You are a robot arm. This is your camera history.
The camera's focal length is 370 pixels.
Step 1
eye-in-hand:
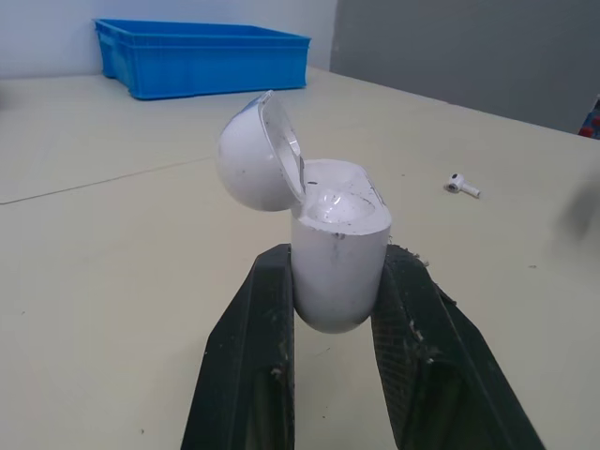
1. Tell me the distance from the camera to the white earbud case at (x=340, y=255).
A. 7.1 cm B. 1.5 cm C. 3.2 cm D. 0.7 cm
A. 7.1 cm
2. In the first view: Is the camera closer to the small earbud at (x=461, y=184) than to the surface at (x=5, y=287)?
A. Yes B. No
B. No
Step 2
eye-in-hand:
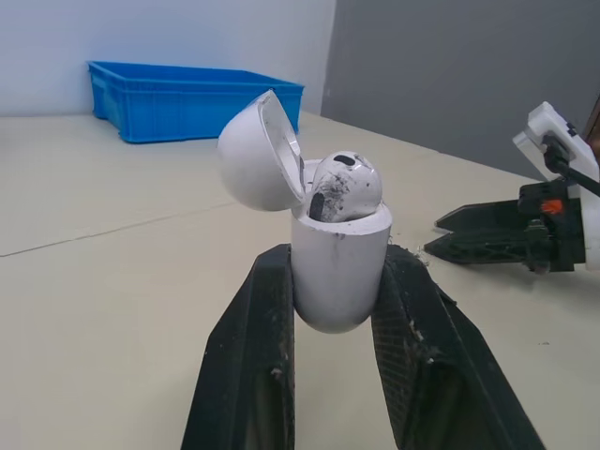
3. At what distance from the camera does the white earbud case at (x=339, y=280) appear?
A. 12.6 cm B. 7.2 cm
B. 7.2 cm
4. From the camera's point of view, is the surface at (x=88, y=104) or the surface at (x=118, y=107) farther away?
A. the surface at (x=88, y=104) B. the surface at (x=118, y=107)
A. the surface at (x=88, y=104)
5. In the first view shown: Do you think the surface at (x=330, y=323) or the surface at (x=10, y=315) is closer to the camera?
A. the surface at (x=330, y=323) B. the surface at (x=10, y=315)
A. the surface at (x=330, y=323)
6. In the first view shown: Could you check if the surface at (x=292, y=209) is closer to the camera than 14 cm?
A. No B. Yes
B. Yes
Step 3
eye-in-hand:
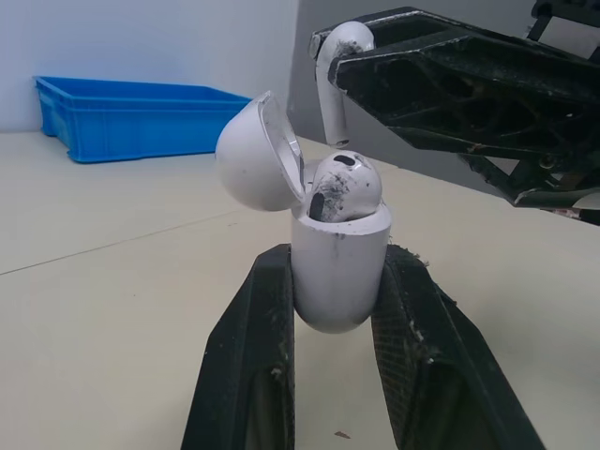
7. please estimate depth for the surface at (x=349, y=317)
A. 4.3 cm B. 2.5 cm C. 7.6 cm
C. 7.6 cm
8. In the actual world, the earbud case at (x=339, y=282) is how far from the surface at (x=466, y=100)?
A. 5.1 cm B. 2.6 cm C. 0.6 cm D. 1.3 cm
A. 5.1 cm
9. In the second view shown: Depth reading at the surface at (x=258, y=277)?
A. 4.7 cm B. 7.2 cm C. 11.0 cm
B. 7.2 cm
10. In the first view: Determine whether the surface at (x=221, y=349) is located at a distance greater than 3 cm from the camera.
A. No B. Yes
B. Yes
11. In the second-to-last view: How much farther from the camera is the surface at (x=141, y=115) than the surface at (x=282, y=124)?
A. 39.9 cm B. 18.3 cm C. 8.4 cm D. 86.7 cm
A. 39.9 cm
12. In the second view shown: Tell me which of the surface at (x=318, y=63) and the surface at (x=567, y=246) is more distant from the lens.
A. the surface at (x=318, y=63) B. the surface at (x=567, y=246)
A. the surface at (x=318, y=63)
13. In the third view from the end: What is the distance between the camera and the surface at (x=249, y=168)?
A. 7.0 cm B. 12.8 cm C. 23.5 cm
A. 7.0 cm
